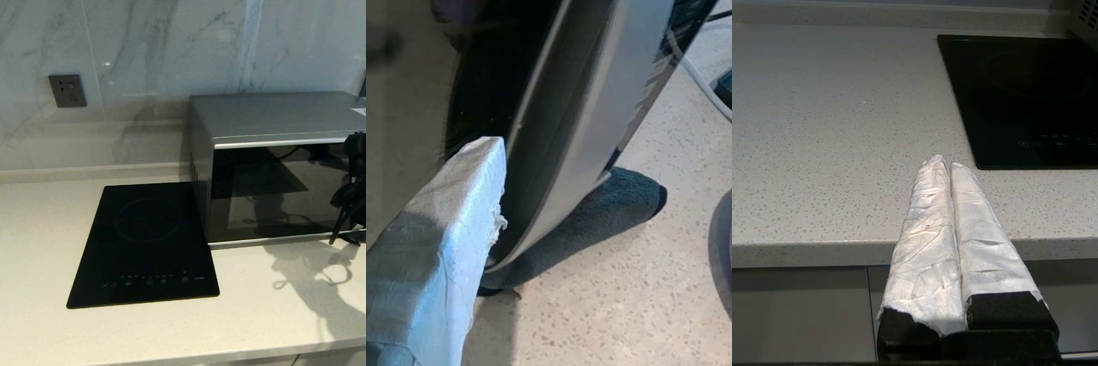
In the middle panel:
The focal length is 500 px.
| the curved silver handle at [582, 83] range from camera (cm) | 14.4 |
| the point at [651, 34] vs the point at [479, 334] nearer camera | point at [651, 34] |
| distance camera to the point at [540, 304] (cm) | 32.5 |
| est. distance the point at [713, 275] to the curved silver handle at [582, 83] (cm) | 27.4 |
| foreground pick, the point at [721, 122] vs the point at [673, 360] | point at [673, 360] |
